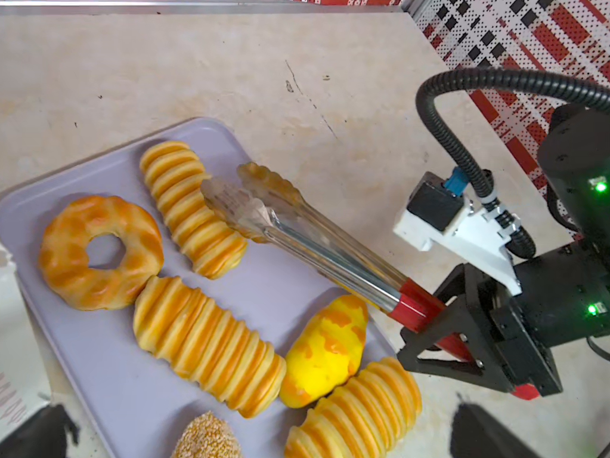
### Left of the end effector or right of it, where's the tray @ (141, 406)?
left

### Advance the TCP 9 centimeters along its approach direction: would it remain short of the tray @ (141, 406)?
yep

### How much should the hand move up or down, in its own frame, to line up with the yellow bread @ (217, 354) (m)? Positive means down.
0.172

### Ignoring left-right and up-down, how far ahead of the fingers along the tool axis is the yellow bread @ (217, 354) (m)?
0.186

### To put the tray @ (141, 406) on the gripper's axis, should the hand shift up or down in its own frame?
down

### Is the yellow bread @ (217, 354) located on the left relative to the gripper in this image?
yep

